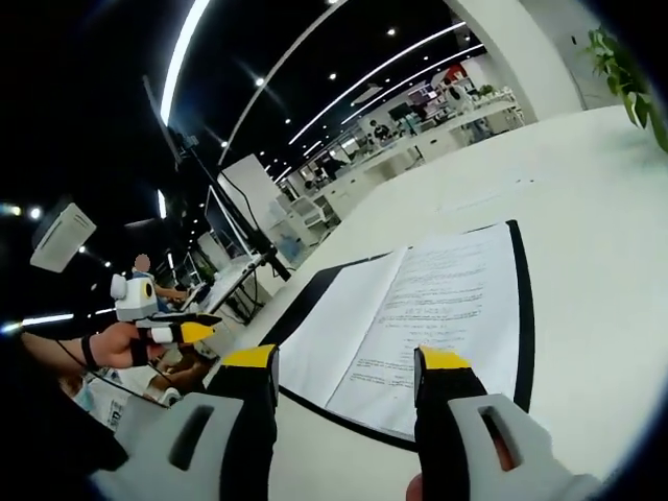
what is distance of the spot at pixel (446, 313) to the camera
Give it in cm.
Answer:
22.2 cm.
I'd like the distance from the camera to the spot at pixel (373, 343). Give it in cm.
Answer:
25.2 cm.
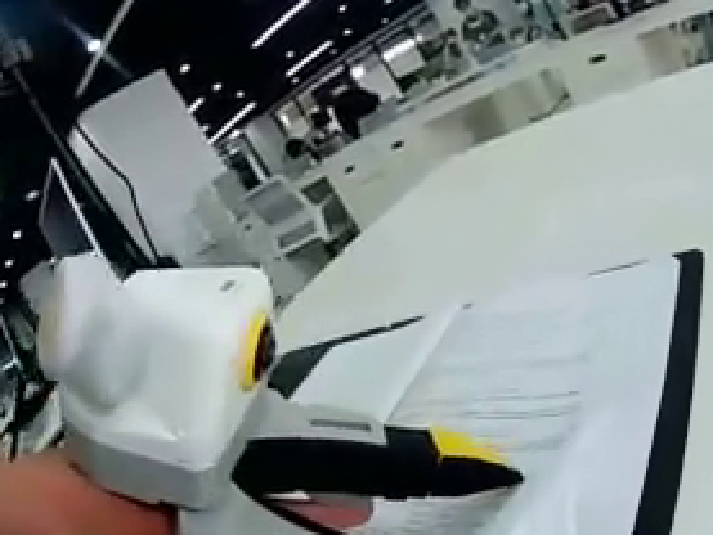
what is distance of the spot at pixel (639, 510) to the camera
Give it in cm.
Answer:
18.4 cm.
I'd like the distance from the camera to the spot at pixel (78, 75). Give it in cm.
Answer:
410.2 cm.
